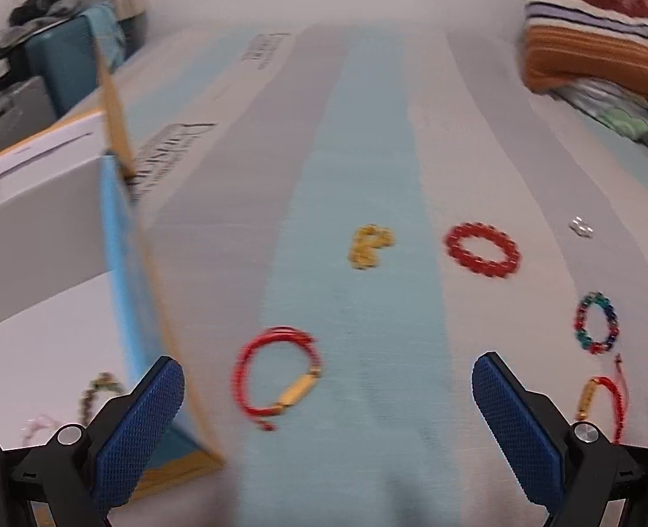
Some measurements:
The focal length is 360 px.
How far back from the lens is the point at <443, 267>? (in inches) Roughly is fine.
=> 12 inches
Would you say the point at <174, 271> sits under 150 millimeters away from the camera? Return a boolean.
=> false
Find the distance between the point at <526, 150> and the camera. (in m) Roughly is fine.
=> 0.50 meters
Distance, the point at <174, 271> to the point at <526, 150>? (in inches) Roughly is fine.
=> 21 inches
